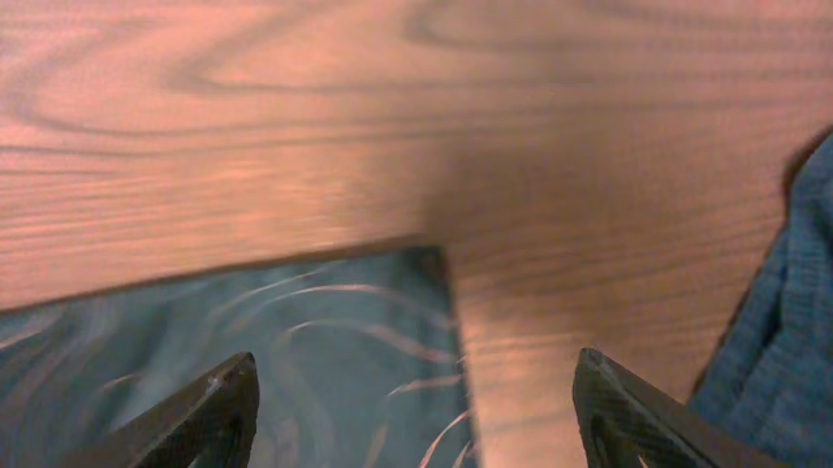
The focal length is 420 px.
How far is the cloth at <342, 324> in front of your fingers, counting only the gripper's forward direction, in cm?
=> About 8.9cm.
Is the cloth at <342, 324> positioned to the left or right of the gripper in this frame?
=> Left.
On which side, left or right, of the fingers is the navy garment at <764, 394>?
=> Right.
In the gripper frame, how far must I translate up or down so I'm aligned with the navy garment at <764, 394>, in cm?
=> Down: 5.9cm.
How far forward must the end effector still travel before its fingertips come level with the navy garment at <764, 394>, in cm?
=> About 5.6cm.
